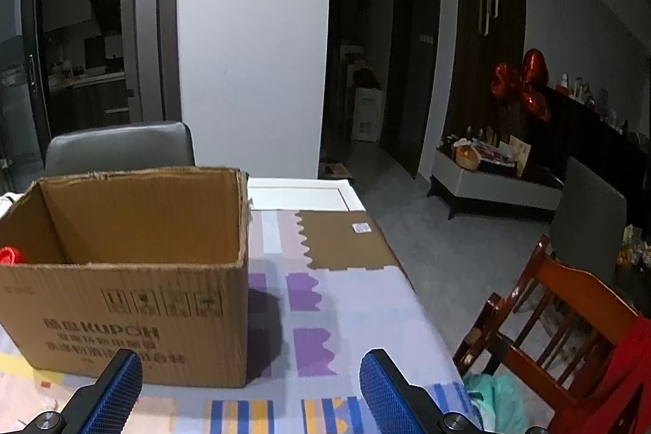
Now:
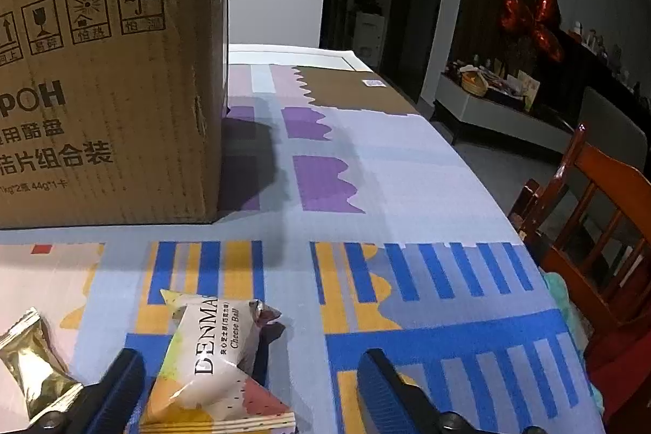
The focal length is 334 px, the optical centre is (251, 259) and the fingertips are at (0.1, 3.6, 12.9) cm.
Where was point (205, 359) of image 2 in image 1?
out of view
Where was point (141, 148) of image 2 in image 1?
[204, 359]
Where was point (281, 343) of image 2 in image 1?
out of view
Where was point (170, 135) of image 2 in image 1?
[222, 356]
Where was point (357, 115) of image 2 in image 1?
[342, 277]
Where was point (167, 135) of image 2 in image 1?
[220, 356]
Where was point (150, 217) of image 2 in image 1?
[205, 384]
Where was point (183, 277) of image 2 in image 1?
[228, 423]
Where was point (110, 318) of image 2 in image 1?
out of view
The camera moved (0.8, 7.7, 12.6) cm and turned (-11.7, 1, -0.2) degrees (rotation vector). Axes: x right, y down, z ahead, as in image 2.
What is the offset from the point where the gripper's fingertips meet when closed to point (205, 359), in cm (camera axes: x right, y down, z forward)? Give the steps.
Match in image 1: out of view, so can't triangulate
Depth ≈ 10.0 cm
Right of the camera = (x - centre x) · depth / focal length = (205 - 251) · 10.0 / 334 = -1.4 cm
Down from the camera = (y - centre y) · depth / focal length = (359 - 259) · 10.0 / 334 = 3.0 cm
From the fingertips = (right, down, depth) - fingertips = (-1.4, 3.0, 10.0) - (0.1, 3.6, 12.9) = (-1.5, -0.6, -2.9) cm
Between the fingers? maybe
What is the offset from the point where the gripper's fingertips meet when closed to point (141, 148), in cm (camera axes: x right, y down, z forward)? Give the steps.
Match in image 1: (204, 359)
Lens distortion: too large to triangulate
Depth ≈ 14.0 cm
Right of the camera ≈ -5.0 cm
Down from the camera ≈ -5.1 cm
From the fingertips = (right, down, depth) - fingertips = (-5.0, -5.1, 14.0) - (0.1, 3.6, 12.9) = (-5.1, -8.7, 1.1) cm
Between the fingers? no
